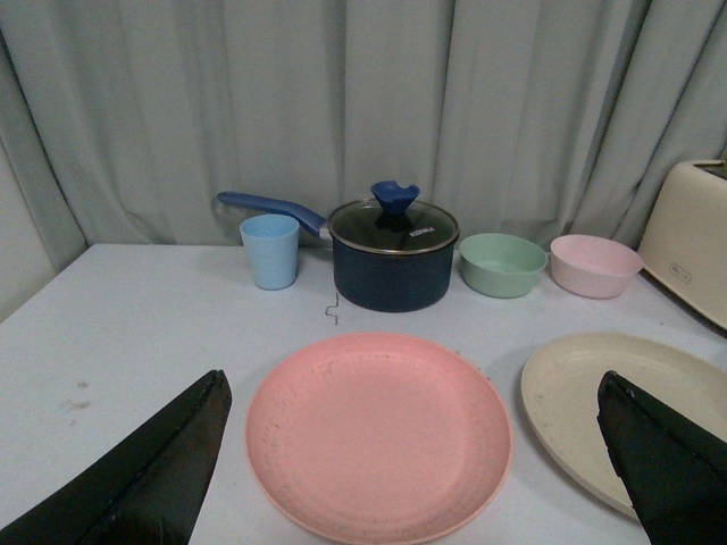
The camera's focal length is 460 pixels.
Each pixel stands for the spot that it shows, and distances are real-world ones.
**Question:** Point (x=184, y=290) from point (x=543, y=521), distance?
**Answer:** roughly 20 inches

**Question:** Quick one: point (x=272, y=67) nearer the lens than point (x=543, y=521)? (yes/no)
**Answer:** no

**Question:** Is the gap between the camera and point (x=214, y=509) smaller than 30 inches? (yes/no)
**Answer:** yes

**Question:** What's the depth to point (x=327, y=86)?
**Answer:** roughly 22 inches

**Question:** need distance point (x=327, y=86) to point (x=214, y=509)
**Answer:** roughly 19 inches

**Question:** What distance separates point (x=533, y=336) from the camera?
**Answer:** roughly 21 inches

